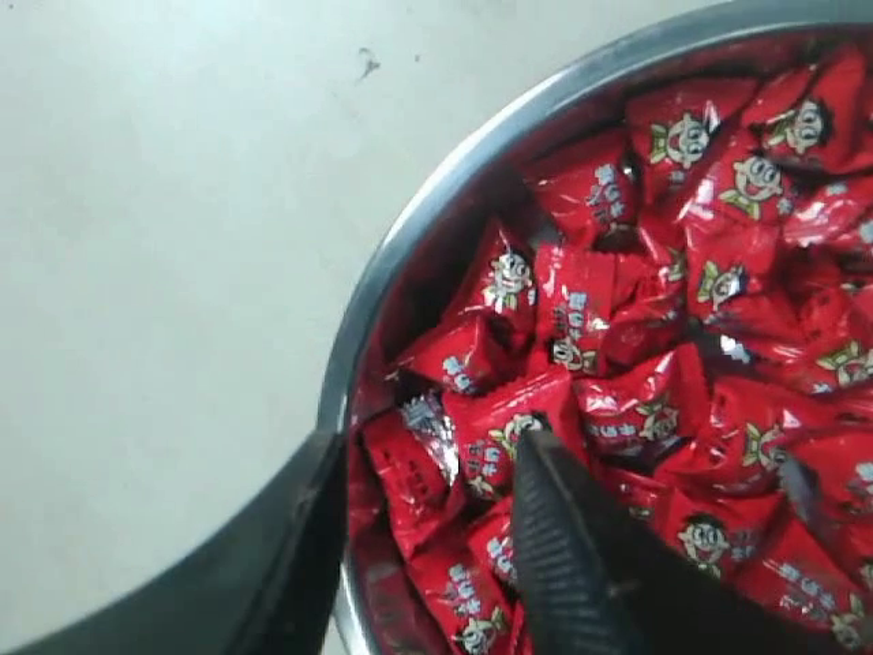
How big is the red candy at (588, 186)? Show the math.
Real span ≈ 2.5 cm
Endpoints: (570, 146), (609, 233)
Span in the image = √((609 − 570)² + (233 − 146)²) = 95 px
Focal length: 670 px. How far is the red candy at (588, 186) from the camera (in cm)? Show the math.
Distance = focal length × real span / span in the image = 670 × 2.5 / 95 = 17.6 cm
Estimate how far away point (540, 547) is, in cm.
9.6
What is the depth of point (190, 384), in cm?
22.6
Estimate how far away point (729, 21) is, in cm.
14.6
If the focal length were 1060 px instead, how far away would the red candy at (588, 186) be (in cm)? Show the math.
Distance = focal length × real span / span in the image = 1060 × 2.5 / 95 = 27.9 cm
